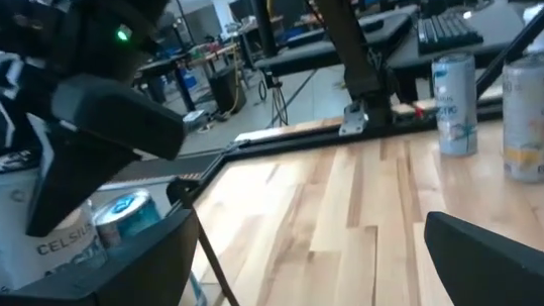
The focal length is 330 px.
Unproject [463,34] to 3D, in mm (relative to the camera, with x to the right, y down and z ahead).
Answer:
(531, -326, 896)

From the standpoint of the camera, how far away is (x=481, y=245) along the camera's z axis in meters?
0.078

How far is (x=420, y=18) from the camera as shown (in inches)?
53.91

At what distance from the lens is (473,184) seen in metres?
0.444

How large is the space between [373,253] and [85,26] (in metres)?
0.357

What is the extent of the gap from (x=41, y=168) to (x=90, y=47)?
0.078 metres

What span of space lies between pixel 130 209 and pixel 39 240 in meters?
0.071

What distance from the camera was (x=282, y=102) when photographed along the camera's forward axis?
1372 millimetres

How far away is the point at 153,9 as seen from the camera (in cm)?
22.9

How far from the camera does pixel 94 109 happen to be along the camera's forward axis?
0.506ft

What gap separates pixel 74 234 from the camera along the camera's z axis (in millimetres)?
221

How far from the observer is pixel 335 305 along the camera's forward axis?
0.335 m

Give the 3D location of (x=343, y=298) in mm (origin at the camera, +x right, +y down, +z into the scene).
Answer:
(77, 156, 340)

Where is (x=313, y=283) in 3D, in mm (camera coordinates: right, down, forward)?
(48, 152, 373)

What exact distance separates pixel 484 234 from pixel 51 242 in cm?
23.9

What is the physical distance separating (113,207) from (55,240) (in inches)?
2.77

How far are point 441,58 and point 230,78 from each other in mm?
4273

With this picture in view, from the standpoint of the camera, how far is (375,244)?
39.8 cm

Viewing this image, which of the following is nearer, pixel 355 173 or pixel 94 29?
pixel 94 29

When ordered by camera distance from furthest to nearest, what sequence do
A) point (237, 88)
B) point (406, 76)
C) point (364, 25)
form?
point (237, 88) → point (364, 25) → point (406, 76)

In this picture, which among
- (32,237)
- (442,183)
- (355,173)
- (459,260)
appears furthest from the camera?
(355,173)

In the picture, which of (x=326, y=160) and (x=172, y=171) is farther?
(x=172, y=171)

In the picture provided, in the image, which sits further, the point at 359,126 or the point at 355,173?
the point at 359,126
